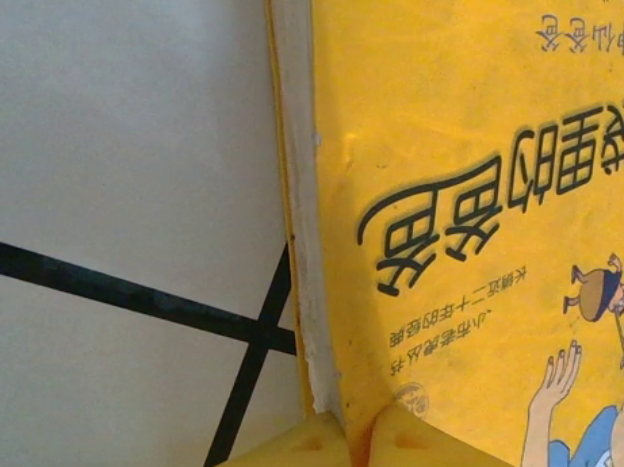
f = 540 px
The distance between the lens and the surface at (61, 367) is 7 centimetres.
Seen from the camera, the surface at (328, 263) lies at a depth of 8 centimetres.
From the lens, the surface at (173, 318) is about 8 centimetres away.
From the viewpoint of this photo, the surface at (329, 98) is 7 centimetres away.
